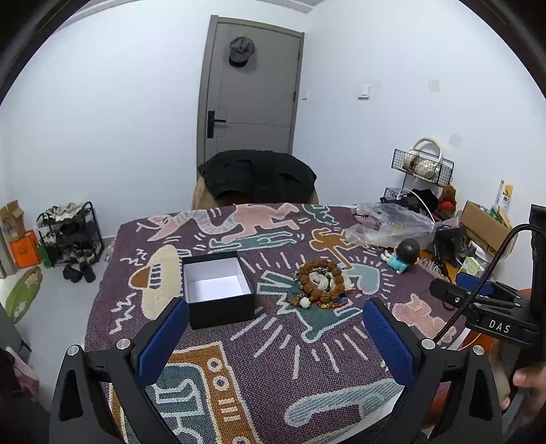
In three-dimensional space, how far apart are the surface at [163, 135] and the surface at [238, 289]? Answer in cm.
approx 157.4 cm
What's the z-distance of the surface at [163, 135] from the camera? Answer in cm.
Looks like 136.5 cm.
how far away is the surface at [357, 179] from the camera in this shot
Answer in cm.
It's about 121.7 cm away.
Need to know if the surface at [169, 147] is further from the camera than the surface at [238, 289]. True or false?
True.
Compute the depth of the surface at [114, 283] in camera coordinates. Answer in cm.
32.2 cm or so.
